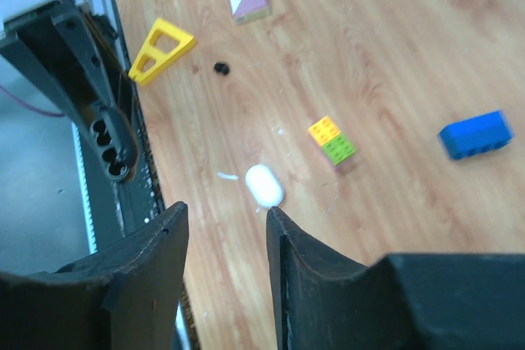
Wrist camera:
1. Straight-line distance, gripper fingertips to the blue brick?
39.1 cm.
